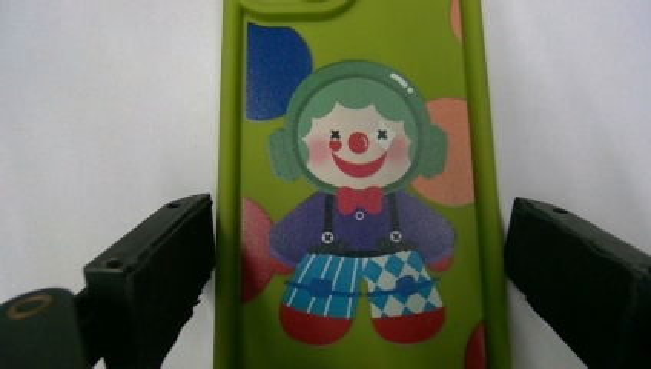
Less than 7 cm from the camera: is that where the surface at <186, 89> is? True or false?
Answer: false
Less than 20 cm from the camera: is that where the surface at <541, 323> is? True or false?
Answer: true
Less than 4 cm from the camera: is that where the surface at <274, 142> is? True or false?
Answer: false
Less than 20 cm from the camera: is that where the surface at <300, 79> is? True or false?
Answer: true
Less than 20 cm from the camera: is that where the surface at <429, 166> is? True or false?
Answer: true
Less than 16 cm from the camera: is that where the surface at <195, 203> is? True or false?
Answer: true
